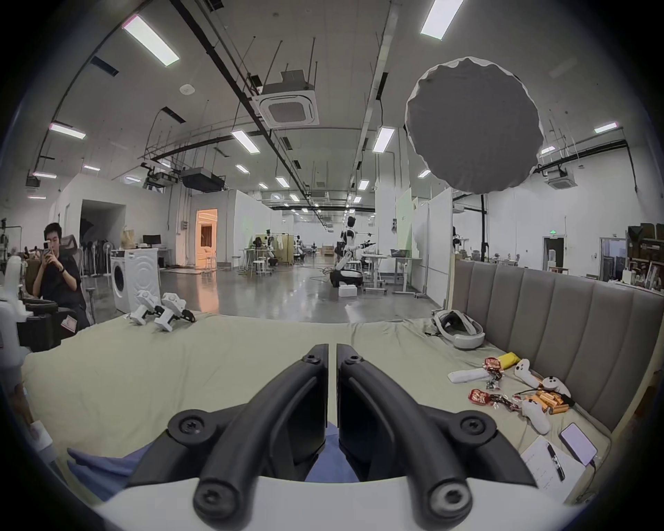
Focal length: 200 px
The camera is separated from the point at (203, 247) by 6.62 m.
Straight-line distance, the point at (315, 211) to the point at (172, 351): 7.25 m.
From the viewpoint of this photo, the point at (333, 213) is 7.41 m away.
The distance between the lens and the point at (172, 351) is 0.55 m.
